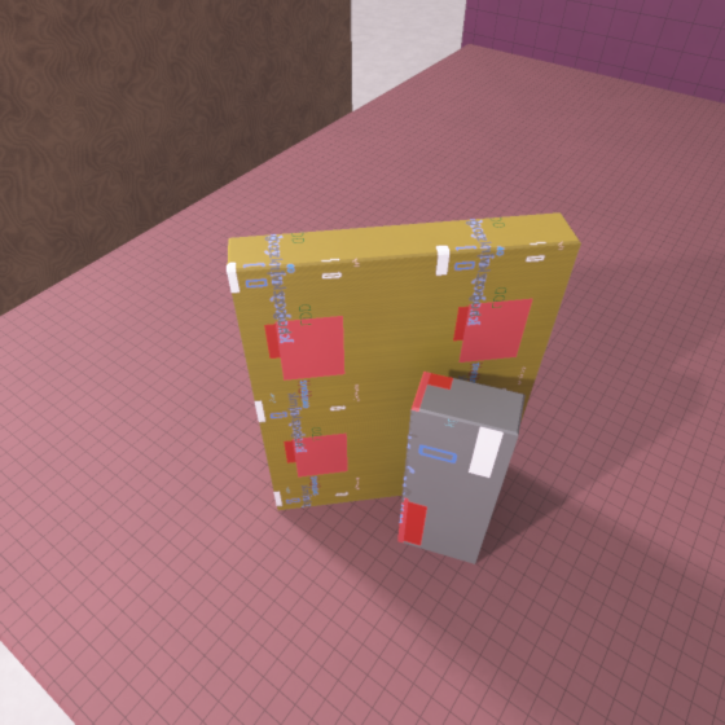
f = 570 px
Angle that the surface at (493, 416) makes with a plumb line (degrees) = 90
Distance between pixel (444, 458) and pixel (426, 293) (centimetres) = 7
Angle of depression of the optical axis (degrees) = 47
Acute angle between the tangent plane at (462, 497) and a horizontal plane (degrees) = 90
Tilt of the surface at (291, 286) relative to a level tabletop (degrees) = 90
